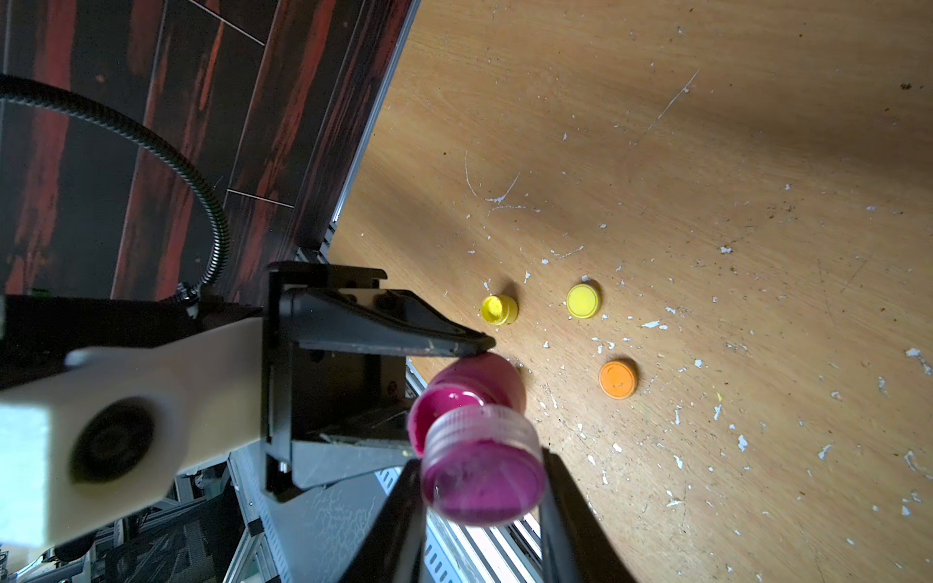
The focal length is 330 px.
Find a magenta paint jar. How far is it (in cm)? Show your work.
Location: (481, 379)
Edge pixels: (407, 421), (518, 375)
Apparent span = sqrt((518 - 407)^2 + (421 - 375)^2) = 120 px
True span ≈ 4.2 cm
Depth = focal length * true span / apparent span = 330 * 4.2 / 120 = 11.6 cm
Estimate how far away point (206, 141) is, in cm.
52.4
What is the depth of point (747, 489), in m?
0.252
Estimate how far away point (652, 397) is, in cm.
29.4
